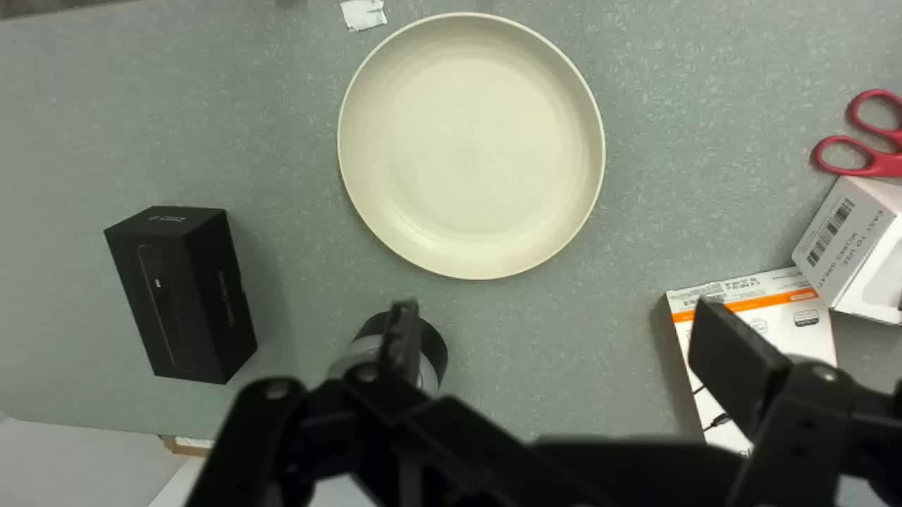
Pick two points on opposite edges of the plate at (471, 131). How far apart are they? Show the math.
True size ~ 25.2 cm
Opposite edges: (337, 146), (604, 146)
Size in the image = 604 - 337 = 267 px
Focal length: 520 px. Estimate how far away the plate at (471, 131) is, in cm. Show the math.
Distance from the camera = focal length * true size / size in the image = 520 * 25.2 / 267 = 49.1 cm
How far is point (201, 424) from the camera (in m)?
0.80
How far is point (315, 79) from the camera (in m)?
0.51
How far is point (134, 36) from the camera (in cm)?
53.3
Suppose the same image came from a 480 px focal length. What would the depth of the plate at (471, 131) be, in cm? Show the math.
Distance from the camera = focal length * true size / size in the image = 480 * 25.2 / 267 = 45.3 cm
